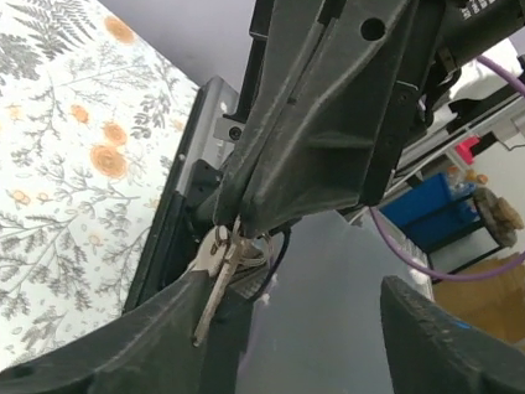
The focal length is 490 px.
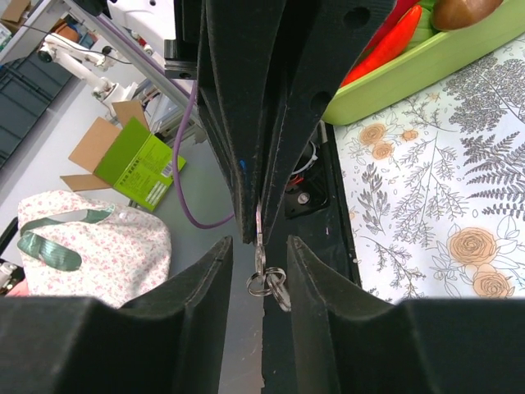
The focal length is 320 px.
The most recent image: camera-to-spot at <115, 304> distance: 52.6 centimetres
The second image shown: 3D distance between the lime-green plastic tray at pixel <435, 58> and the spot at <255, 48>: 39.0 centimetres
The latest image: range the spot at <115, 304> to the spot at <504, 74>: 63.9 centimetres
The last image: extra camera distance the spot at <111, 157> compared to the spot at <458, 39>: 28.6 centimetres
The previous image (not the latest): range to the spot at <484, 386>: 6.4 centimetres
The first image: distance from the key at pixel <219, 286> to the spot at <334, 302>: 55.3 centimetres
